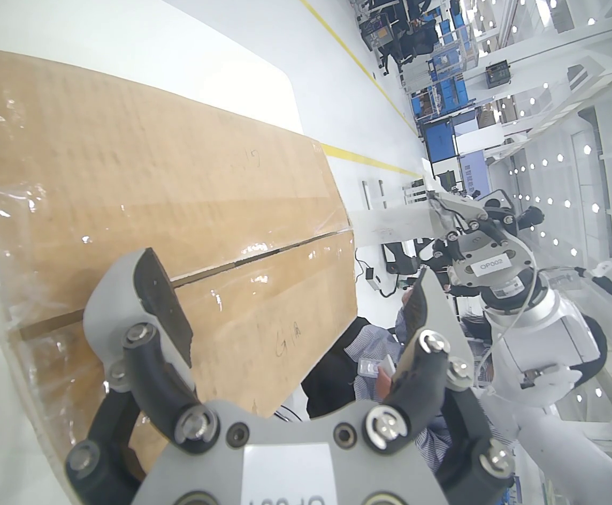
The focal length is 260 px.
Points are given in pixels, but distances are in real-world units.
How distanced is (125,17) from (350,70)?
12.174 feet

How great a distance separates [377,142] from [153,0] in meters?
3.930

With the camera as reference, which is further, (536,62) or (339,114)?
(536,62)

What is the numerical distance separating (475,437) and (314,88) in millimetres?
2705

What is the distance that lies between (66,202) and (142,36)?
36.8cm

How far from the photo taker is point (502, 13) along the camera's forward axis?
212.30 inches

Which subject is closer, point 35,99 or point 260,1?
point 35,99

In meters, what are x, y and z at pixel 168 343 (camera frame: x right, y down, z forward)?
(-0.043, 0.029, 0.078)

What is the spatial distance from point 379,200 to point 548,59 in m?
5.936

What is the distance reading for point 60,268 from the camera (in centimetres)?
9.0

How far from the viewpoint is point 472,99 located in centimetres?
656.1

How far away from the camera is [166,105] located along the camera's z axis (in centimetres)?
15.1

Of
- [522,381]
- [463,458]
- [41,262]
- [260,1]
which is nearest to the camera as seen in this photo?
[463,458]

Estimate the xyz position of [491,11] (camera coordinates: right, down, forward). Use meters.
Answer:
(4.313, -5.562, 5.513)

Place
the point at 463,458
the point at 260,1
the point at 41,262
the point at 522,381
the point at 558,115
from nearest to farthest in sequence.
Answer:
the point at 463,458 → the point at 41,262 → the point at 522,381 → the point at 260,1 → the point at 558,115

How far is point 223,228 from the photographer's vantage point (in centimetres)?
16.8

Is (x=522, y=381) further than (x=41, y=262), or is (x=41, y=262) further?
(x=522, y=381)

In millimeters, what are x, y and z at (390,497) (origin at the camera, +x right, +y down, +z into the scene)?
(17, 49, 48)

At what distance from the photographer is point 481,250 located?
0.905 ft

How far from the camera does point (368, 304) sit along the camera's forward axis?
2.653 metres

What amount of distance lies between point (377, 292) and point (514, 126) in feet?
21.486

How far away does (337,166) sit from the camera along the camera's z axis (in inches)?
97.43

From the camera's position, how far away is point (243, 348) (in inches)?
6.65
